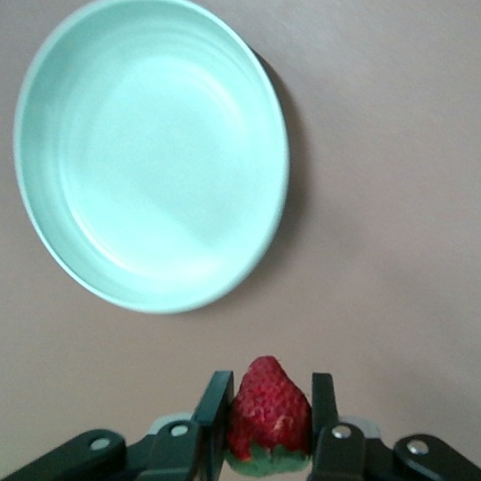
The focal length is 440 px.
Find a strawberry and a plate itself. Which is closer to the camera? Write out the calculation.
Strawberry: pixel (268, 419), depth ≈ 13.2 cm
Plate itself: pixel (151, 140), depth ≈ 30.0 cm
Comparison: 13.2 < 30.0
Answer: strawberry
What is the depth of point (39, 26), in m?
0.314
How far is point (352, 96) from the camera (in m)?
0.263
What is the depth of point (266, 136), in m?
0.270
